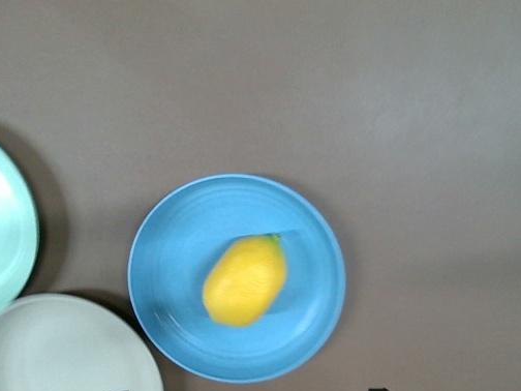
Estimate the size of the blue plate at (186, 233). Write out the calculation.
Physical size: about 18.8 cm
Opposite edges: (128, 278), (344, 278)
Size in the image = 344 - 128 = 216 px
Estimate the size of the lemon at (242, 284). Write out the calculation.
Physical size: about 8.6 cm
Opposite edges: (215, 321), (279, 237)
Size in the image = sqrt((279 - 215)^2 + (321 - 237)^2) = 106 px
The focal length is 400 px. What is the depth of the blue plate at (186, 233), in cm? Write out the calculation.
Distance = focal length * physical size / size in the image = 400 * 18.8 / 216 = 34.8 cm
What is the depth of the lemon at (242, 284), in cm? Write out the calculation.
Distance = focal length * physical size / size in the image = 400 * 8.6 / 106 = 32.5 cm
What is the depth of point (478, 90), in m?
0.33
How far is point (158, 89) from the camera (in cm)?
34.8
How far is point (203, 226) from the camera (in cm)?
36.6
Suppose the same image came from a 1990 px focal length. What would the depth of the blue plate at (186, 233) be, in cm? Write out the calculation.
Distance = focal length * physical size / size in the image = 1990 * 18.8 / 216 = 173.2 cm
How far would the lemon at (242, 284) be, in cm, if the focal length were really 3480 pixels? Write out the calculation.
Distance = focal length * physical size / size in the image = 3480 * 8.6 / 106 = 282.3 cm
